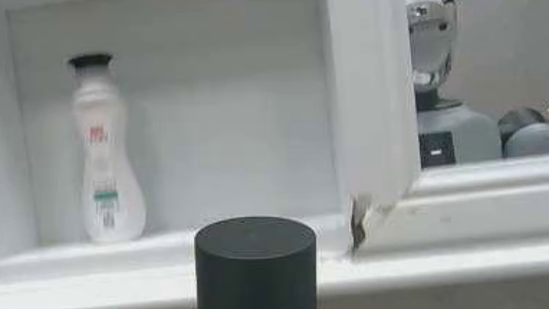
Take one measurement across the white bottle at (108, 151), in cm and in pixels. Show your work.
Physical size ~ 15.5 cm
Opposite edges: (100, 53), (116, 242)
Size in pixels = sqrt((116 - 100)**2 + (242 - 53)**2) = 190 px
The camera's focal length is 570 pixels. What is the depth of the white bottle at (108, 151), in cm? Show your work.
Distance = focal length * physical size / size in pixels = 570 * 15.5 / 190 = 46.5 cm
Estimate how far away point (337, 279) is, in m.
0.38
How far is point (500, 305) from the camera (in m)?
0.52
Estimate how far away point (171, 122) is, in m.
0.52
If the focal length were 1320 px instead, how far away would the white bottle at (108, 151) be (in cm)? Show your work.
Distance = focal length * physical size / size in pixels = 1320 * 15.5 / 190 = 107.7 cm
